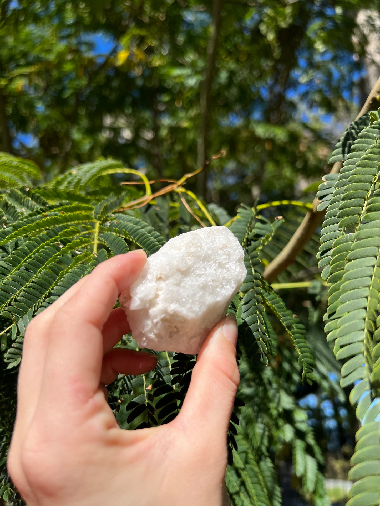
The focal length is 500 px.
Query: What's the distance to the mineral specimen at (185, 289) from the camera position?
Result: 17.7 cm.
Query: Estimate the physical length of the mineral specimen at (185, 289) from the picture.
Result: 5.3 cm.
